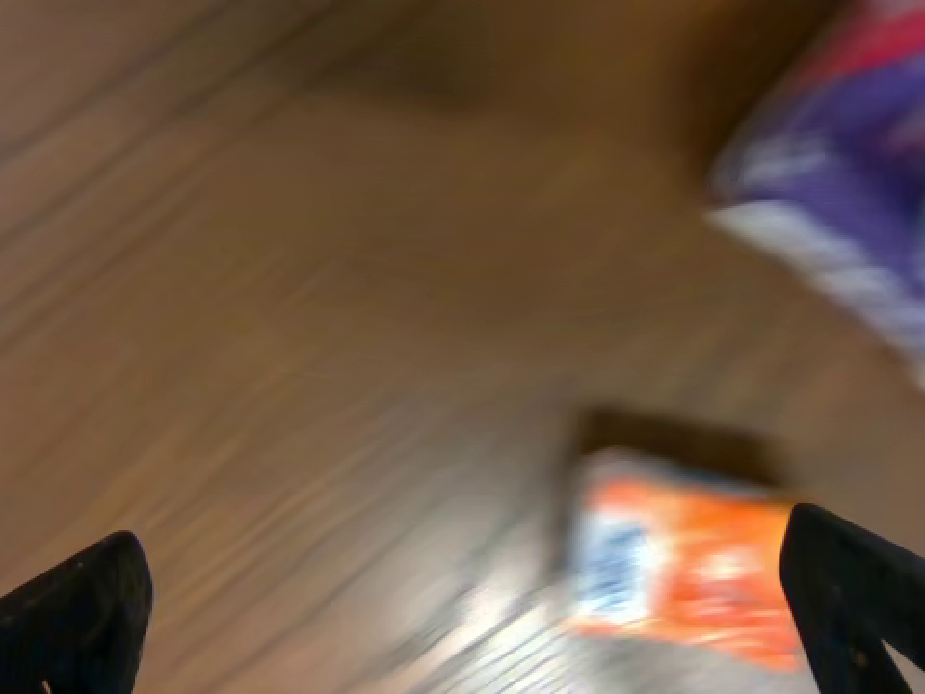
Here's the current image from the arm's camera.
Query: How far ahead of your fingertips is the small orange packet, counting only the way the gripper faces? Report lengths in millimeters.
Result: 76 mm
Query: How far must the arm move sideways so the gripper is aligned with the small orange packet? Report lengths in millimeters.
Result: right: 69 mm
